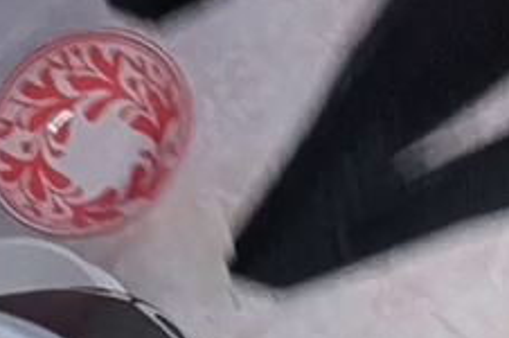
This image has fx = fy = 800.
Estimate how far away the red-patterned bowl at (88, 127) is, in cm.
43.6
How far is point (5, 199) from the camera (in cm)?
40.1
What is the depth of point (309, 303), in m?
0.41
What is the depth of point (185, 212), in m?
0.44
